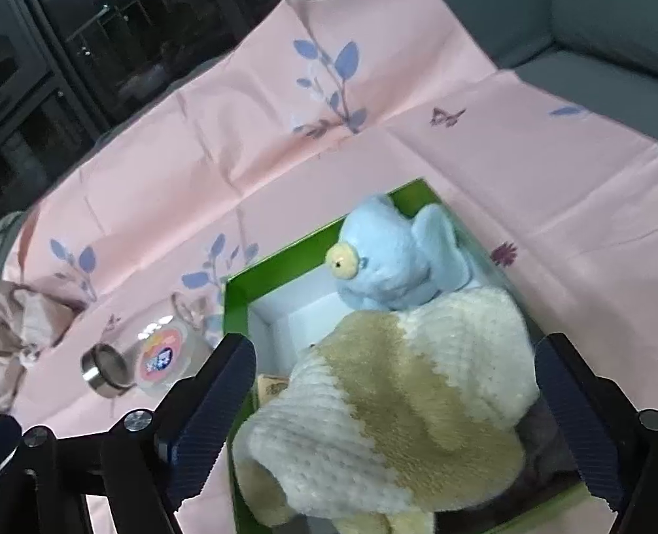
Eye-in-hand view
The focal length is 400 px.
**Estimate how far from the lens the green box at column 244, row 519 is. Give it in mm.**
193 millimetres

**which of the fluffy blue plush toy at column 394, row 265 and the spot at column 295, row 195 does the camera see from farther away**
The spot at column 295, row 195

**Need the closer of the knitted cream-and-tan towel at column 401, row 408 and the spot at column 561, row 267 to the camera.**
The knitted cream-and-tan towel at column 401, row 408

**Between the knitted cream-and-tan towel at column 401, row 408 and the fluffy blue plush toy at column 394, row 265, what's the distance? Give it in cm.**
11.1 centimetres

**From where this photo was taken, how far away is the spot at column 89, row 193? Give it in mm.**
633 millimetres

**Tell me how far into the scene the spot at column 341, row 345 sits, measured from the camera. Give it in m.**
0.207 metres

